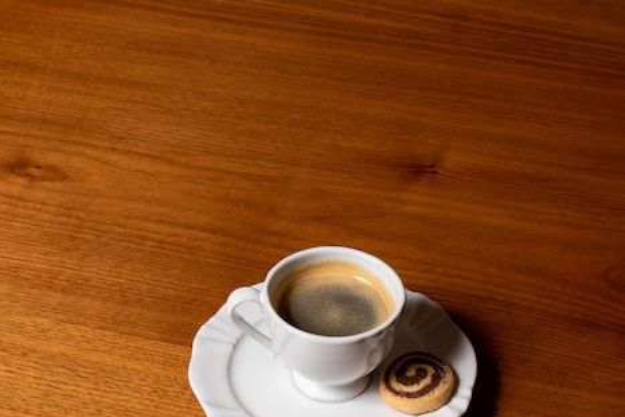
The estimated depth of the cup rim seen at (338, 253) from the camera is 0.79 m.
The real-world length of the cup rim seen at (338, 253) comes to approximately 0.07 m.
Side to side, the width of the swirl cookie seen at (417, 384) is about 0.04 m.
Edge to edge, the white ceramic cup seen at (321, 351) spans 0.07 m.
